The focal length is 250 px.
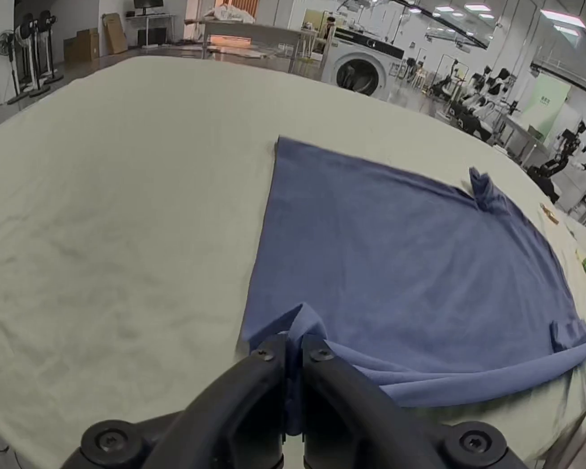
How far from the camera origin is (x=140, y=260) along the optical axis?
0.21 metres

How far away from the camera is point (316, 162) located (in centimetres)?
39.6

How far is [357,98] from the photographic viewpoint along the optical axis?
32.62 inches

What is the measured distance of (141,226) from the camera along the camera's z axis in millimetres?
240

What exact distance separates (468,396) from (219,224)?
310mm

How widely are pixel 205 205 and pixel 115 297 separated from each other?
0.473ft

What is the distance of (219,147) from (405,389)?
0.39m

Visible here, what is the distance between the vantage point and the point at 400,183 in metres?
0.42

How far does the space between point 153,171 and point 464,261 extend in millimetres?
463

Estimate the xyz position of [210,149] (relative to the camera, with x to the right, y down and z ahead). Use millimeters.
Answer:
(-129, -133, 370)

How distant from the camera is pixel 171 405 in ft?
0.47

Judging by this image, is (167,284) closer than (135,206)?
Yes

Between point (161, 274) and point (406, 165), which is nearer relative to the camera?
point (161, 274)

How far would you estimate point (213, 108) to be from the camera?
19.12 inches

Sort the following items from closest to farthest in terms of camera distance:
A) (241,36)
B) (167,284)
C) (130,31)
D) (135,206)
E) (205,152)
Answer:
(167,284), (135,206), (205,152), (241,36), (130,31)

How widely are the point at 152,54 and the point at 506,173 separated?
529.2cm

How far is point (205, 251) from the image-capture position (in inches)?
9.49

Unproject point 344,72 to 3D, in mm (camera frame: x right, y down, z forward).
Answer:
(420, -1323, 1773)

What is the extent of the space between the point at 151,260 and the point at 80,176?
7.65 inches

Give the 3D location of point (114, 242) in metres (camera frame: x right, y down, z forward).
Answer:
(-0.181, 0.009, 0.217)

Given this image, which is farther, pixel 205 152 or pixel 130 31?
pixel 130 31

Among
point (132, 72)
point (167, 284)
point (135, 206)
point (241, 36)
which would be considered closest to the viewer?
point (167, 284)

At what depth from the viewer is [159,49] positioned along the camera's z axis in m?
3.75
